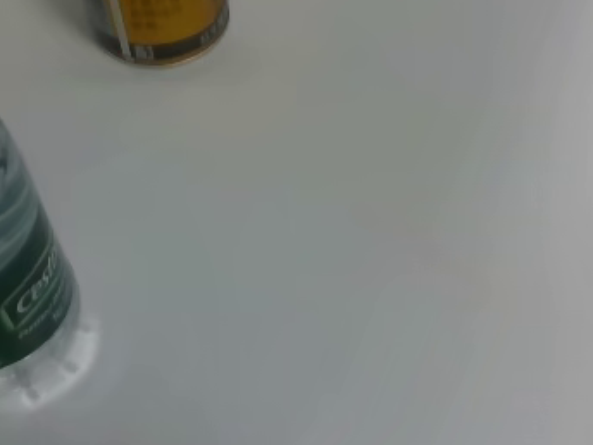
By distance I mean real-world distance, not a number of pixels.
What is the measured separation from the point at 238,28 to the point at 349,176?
0.099 metres

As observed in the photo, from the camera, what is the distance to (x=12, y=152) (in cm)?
31.2

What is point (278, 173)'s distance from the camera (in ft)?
1.405

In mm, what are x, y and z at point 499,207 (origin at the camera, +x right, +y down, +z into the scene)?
(81, -6, 416)

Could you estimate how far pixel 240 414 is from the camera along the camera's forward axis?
0.369 metres

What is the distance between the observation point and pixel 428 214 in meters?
0.415

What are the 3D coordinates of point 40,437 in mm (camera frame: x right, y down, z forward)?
(-89, 74, 366)

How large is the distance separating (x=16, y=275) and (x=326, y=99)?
0.176 meters

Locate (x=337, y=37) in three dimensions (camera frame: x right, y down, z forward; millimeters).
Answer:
(19, -85, 472)

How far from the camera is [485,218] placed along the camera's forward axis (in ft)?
1.354

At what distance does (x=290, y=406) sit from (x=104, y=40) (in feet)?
0.625

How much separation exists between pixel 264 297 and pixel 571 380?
115 millimetres

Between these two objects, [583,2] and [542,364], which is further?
[583,2]

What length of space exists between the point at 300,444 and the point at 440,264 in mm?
90

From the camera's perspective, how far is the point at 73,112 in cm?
44.9

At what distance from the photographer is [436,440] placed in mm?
362

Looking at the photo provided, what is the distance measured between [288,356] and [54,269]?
91mm

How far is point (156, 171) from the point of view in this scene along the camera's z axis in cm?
43.0

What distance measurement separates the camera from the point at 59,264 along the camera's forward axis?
35.4 centimetres
